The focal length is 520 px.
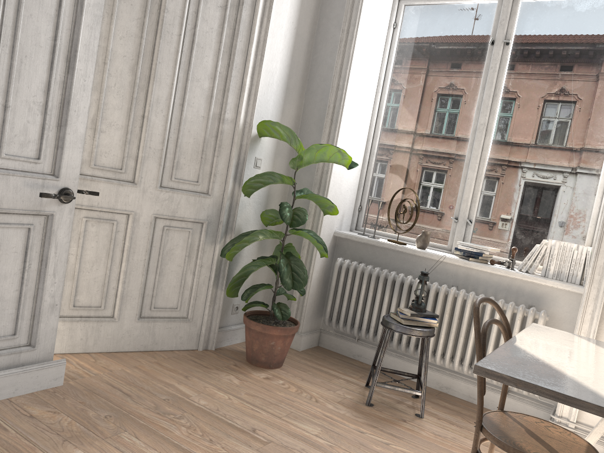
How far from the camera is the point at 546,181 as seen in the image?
358 cm

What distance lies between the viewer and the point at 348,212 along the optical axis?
4250 millimetres

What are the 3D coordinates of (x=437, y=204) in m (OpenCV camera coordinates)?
(1.03, -0.20, 3.98)

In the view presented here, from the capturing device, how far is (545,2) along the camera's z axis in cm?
361

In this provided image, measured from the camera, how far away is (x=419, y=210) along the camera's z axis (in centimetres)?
378

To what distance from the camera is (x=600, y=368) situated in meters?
1.91

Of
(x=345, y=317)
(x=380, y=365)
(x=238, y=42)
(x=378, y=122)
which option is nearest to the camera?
(x=380, y=365)

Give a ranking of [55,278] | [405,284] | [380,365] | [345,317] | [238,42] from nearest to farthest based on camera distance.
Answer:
1. [55,278]
2. [380,365]
3. [238,42]
4. [405,284]
5. [345,317]

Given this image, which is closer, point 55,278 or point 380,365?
point 55,278

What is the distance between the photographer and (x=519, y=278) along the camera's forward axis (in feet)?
11.1

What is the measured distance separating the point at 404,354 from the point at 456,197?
1226 mm

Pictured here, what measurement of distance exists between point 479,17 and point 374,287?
213 cm

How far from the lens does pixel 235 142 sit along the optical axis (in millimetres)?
3489

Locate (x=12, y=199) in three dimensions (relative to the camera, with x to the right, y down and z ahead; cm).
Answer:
(-131, -14, 237)

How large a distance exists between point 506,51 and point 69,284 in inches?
130

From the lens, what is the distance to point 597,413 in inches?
58.2

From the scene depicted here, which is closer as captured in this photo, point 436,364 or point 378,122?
point 436,364

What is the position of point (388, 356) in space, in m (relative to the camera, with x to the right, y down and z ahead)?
(0.64, 0.93, 3.89)

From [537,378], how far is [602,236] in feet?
5.48

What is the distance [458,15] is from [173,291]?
2.90 m

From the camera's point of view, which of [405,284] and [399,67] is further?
[399,67]

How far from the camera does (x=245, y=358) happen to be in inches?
142

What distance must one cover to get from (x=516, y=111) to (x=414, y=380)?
205cm
